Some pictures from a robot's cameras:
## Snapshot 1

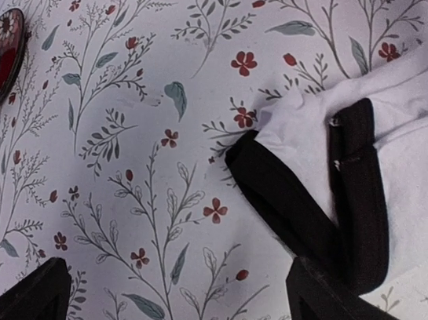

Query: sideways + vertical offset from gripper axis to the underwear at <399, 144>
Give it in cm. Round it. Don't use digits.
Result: right by ten centimetres, then up by four centimetres
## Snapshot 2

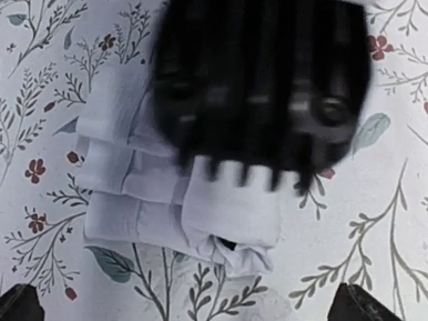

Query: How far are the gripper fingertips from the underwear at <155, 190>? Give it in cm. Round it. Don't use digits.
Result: nine centimetres
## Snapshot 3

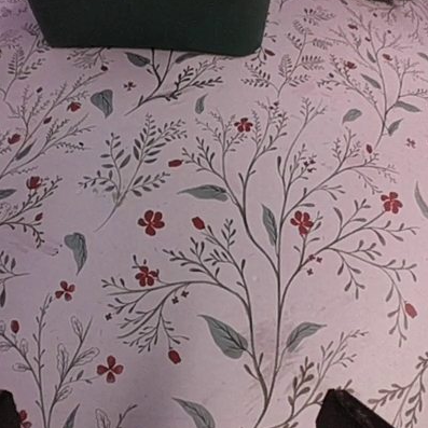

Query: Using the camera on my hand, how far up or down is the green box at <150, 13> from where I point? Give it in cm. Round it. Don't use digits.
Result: up by thirteen centimetres
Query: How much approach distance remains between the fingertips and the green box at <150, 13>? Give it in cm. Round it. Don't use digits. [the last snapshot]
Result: twenty-six centimetres
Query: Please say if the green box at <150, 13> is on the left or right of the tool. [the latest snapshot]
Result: left
